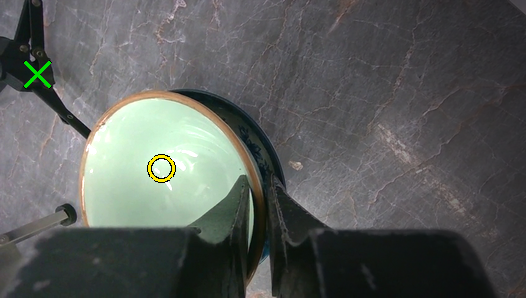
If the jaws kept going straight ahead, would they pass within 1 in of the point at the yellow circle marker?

No.

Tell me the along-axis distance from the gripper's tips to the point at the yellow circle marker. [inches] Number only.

0.6

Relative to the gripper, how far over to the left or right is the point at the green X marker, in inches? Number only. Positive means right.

-7.6

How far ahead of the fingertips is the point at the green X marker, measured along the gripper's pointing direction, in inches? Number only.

4.6

